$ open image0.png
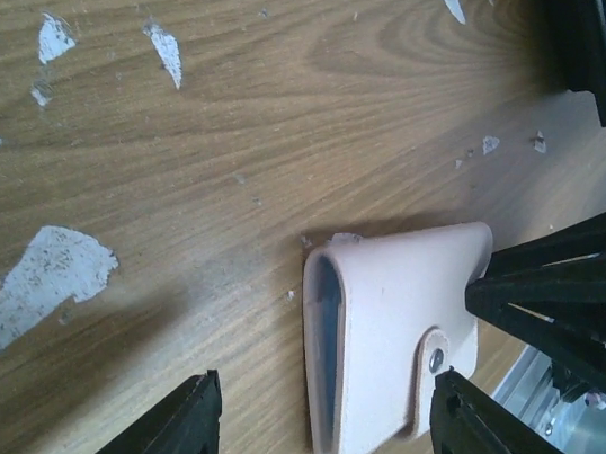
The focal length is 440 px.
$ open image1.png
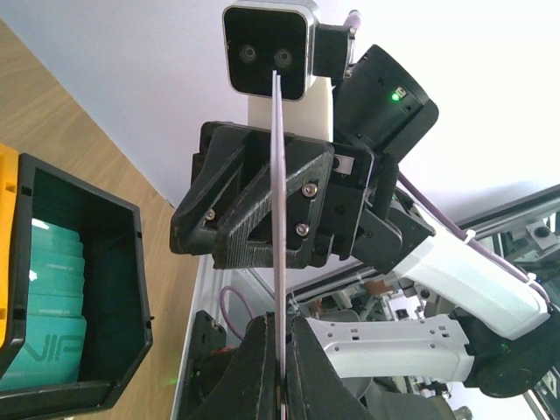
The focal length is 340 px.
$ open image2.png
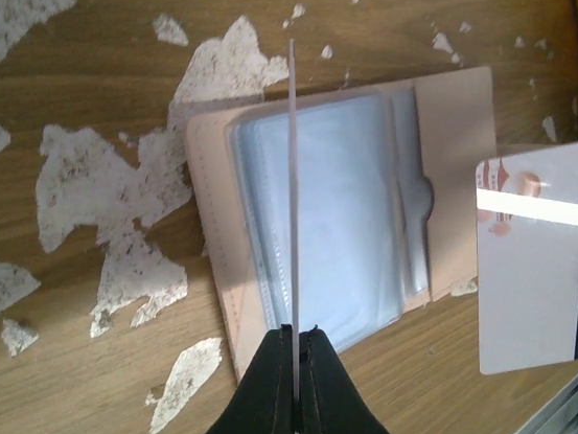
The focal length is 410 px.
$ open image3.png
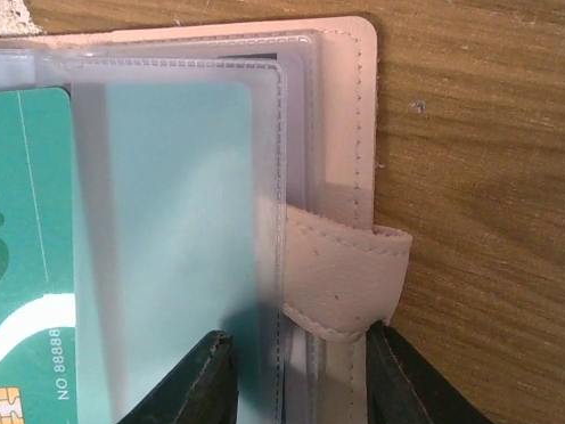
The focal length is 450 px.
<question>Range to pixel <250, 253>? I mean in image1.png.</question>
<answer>133 mm</answer>
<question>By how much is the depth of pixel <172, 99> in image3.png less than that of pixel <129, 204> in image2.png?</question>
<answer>29 mm</answer>
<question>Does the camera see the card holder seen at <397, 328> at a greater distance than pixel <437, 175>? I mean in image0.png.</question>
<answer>no</answer>
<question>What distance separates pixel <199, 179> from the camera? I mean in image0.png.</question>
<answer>116 mm</answer>
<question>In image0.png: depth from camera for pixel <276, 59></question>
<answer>130 mm</answer>
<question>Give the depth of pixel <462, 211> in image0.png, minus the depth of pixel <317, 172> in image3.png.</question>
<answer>117 mm</answer>
